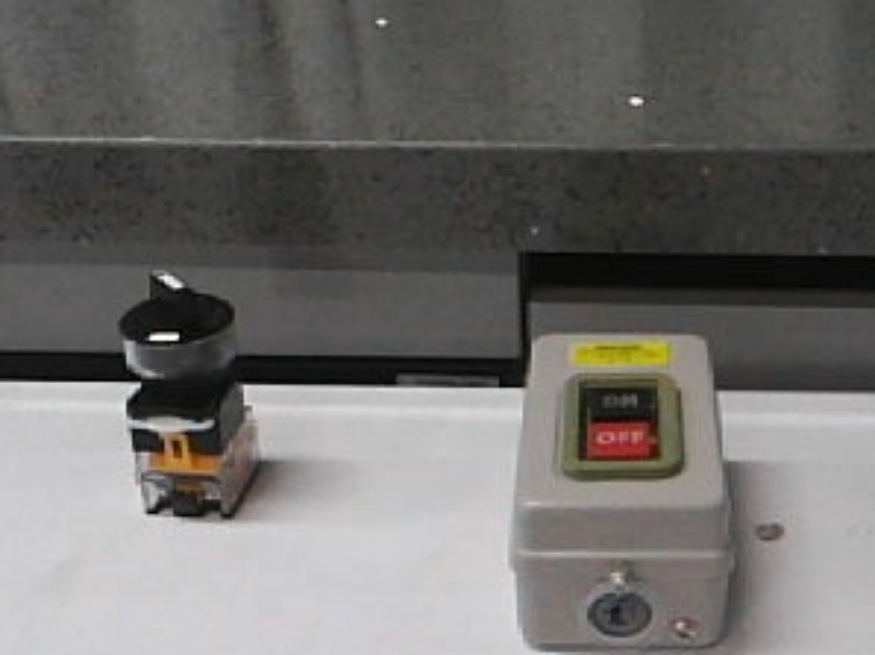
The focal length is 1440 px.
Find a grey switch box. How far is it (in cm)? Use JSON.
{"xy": [621, 550], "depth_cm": 37.5}
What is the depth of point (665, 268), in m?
0.526
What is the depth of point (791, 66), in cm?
55.1
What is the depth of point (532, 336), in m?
0.530
